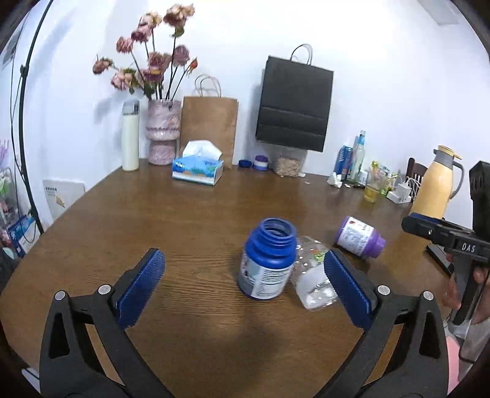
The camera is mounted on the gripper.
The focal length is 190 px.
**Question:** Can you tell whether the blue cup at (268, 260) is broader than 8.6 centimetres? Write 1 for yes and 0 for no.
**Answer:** 0

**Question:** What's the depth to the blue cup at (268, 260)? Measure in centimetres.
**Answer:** Approximately 18.7 centimetres.

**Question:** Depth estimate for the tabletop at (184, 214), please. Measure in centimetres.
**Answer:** About 37.1 centimetres from the camera.

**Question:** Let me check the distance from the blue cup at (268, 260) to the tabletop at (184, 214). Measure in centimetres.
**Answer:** Looks like 23.7 centimetres.

